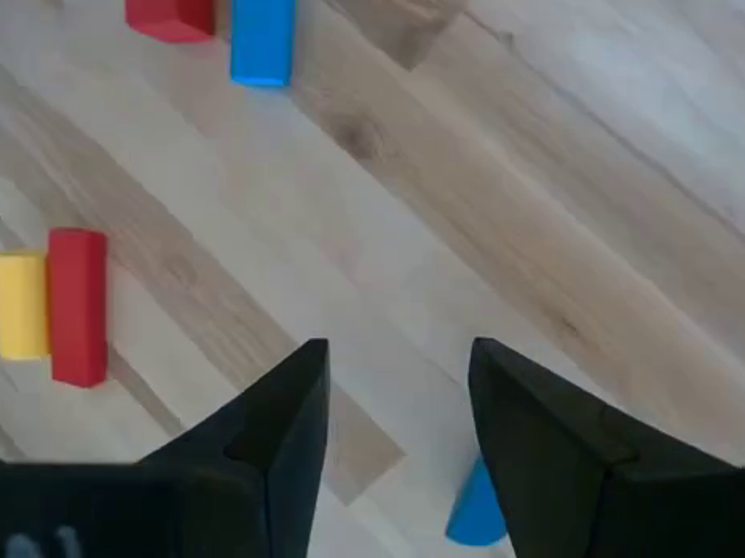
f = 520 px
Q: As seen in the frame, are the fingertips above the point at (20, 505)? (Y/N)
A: Y.
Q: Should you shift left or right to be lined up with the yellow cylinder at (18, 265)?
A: Pretty sure it's left.
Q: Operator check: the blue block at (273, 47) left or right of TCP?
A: I'm going with left.
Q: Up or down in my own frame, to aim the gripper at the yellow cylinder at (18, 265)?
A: The gripper should go down.
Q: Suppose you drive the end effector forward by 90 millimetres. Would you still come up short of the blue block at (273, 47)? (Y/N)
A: Y.
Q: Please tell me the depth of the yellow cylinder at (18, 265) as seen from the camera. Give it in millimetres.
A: Depth: 288 millimetres.
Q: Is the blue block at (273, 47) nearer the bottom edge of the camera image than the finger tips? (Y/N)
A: N.
